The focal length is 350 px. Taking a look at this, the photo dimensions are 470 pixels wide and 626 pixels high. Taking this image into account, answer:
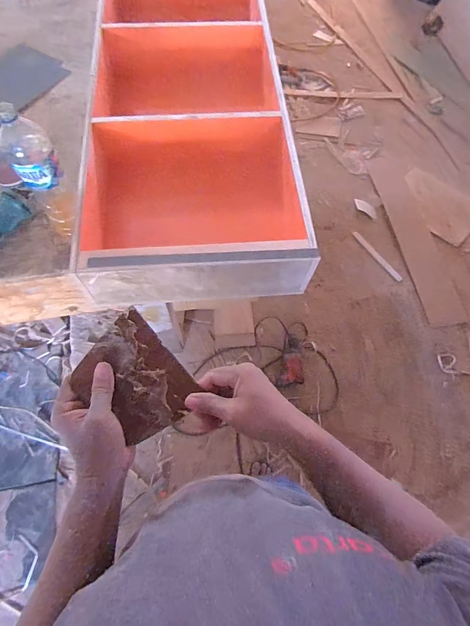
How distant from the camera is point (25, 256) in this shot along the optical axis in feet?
2.808

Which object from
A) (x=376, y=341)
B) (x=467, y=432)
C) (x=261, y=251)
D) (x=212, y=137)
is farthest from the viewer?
(x=376, y=341)

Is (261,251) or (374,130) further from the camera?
(374,130)

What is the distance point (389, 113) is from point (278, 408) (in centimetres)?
250.6

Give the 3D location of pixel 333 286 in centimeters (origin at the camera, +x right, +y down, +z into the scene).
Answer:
(49.0, -13.0, 173.6)

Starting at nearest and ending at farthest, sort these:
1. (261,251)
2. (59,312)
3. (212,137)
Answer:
1. (261,251)
2. (212,137)
3. (59,312)

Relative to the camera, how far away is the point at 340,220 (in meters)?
1.849

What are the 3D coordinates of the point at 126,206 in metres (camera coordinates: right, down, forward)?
(-0.287, -0.282, 0.926)

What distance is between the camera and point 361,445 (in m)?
1.497

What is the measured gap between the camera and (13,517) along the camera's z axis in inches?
53.40

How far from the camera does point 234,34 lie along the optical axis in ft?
3.251

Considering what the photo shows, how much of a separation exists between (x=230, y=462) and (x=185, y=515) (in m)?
1.159

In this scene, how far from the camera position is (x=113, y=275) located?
0.666 meters

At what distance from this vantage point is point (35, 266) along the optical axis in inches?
33.64

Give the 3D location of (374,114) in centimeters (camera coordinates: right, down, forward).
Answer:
(90.5, -128.6, 227.0)

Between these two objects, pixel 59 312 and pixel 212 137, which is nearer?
pixel 212 137

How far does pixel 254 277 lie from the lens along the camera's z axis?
733mm

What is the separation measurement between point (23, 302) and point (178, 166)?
56.3cm

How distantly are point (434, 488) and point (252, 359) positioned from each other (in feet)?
2.900

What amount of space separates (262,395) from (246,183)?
73.3 cm

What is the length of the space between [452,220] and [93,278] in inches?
76.59

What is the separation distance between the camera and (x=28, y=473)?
1.408m

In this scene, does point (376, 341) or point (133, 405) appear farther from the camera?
point (376, 341)
